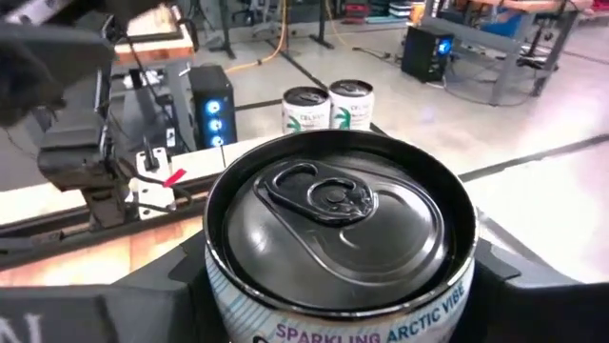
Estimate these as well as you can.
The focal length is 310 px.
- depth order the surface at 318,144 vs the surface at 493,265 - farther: the surface at 318,144
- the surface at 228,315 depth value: 64 millimeters
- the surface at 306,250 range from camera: 64 millimeters
